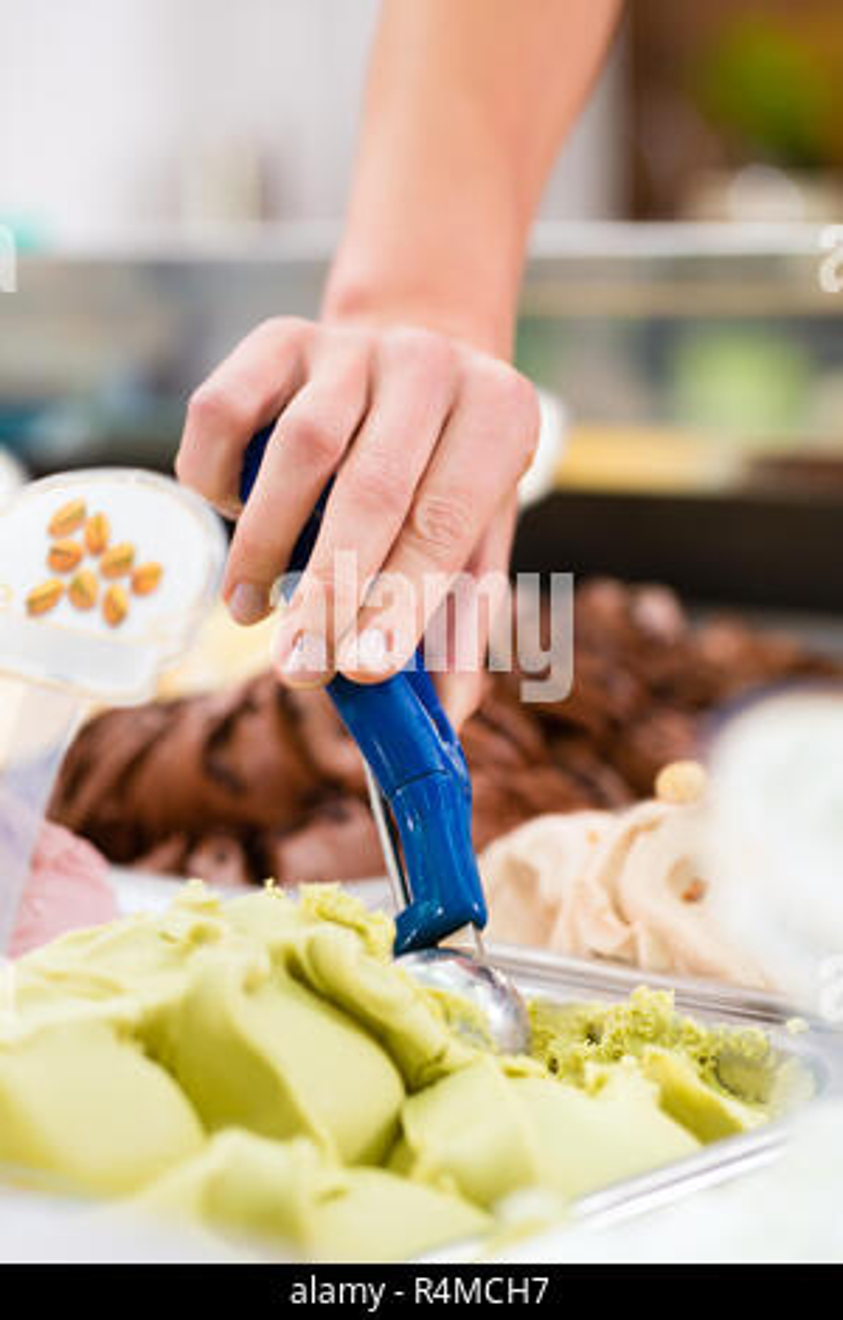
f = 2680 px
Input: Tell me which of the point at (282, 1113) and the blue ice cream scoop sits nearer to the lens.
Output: the point at (282, 1113)
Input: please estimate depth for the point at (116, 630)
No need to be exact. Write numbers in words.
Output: seventy-two centimetres
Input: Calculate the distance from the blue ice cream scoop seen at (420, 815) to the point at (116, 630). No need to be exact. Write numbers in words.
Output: ten centimetres
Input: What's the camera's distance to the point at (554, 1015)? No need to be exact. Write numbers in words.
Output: seventy-three centimetres
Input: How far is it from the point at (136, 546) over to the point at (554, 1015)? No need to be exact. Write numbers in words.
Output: seventeen centimetres
